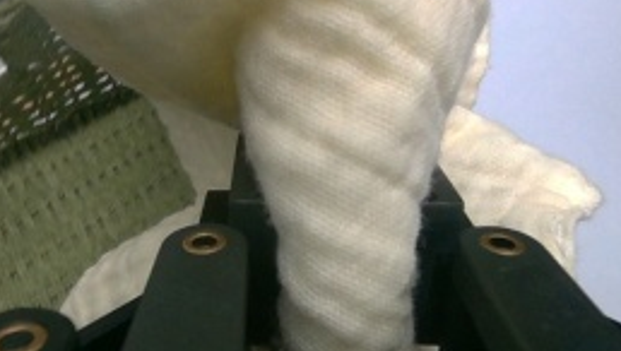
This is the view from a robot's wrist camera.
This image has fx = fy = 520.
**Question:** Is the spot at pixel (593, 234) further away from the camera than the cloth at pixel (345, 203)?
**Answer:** Yep

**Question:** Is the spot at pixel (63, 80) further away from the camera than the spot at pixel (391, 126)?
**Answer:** Yep

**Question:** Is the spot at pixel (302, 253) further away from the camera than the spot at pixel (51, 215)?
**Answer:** Nope

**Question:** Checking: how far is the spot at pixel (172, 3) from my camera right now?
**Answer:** Approx. 0.081 m

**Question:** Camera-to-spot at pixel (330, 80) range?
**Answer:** Approx. 0.075 m

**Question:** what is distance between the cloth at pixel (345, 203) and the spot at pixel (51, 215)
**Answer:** Approx. 0.315 m

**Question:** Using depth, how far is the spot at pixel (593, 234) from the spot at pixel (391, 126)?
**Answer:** Approx. 0.340 m

